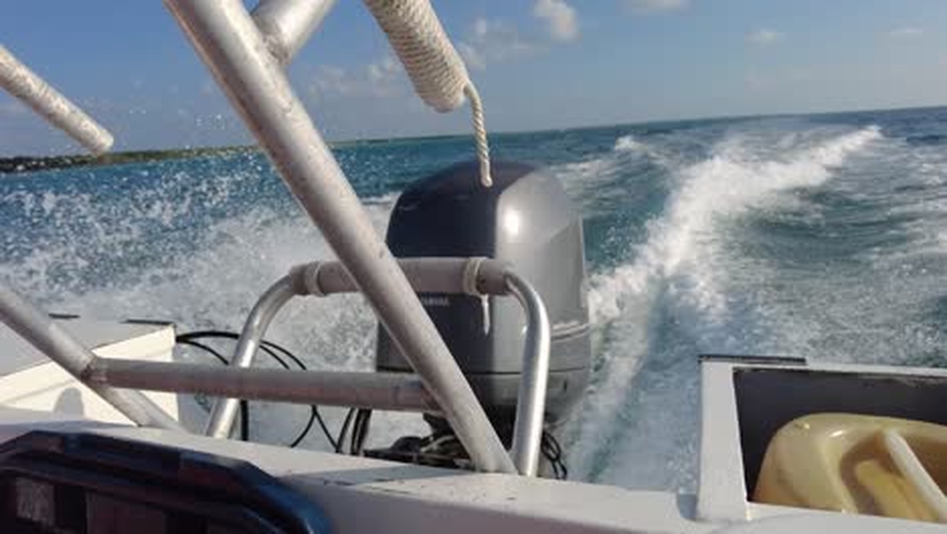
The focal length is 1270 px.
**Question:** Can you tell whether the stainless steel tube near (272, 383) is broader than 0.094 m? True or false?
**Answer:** false

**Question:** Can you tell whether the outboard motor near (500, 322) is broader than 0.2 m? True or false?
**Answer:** true

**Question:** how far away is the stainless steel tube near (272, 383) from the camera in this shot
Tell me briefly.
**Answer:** It's 2.13 m away.

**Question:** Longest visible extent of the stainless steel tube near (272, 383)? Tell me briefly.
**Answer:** close to 0.58 m

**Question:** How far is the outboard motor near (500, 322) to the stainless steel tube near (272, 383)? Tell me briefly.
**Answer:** 1.19 m or so.

